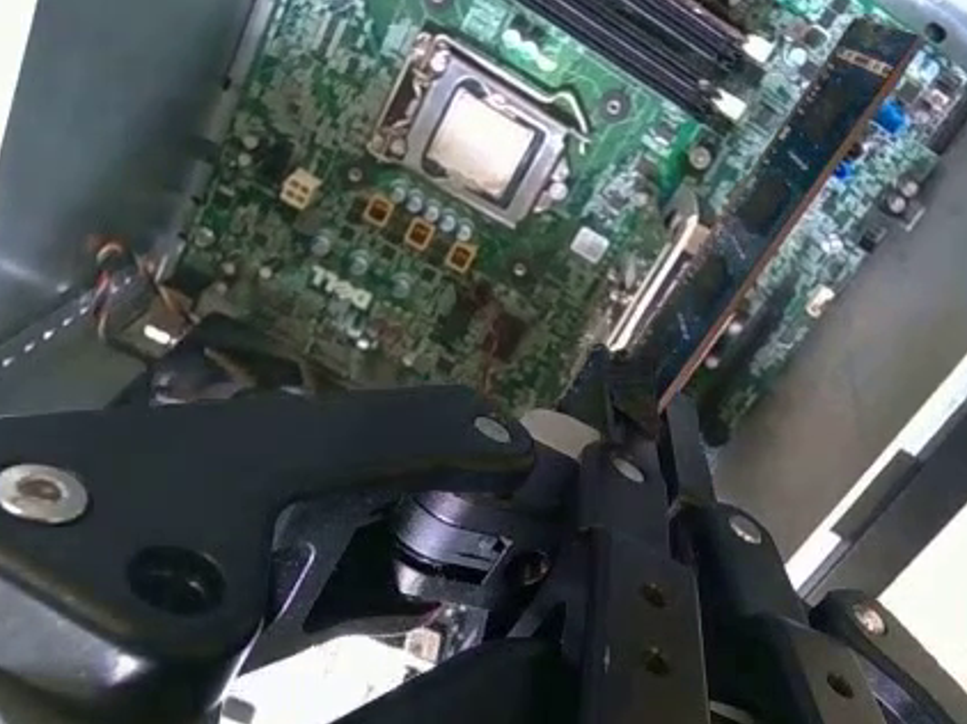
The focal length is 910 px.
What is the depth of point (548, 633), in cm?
9.7
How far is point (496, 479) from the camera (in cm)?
10.9
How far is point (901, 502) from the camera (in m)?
0.252
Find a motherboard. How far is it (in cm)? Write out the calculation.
Location: (519, 122)
Endpoints: (265, 34), (854, 265)
Size in the image = sqrt((854 - 265)^2 + (265 - 34)^2) = 633 px
Physical size: about 24.7 cm
Distance from the camera = focal length * physical size / size in the image = 910 * 24.7 / 633 = 35.5 cm
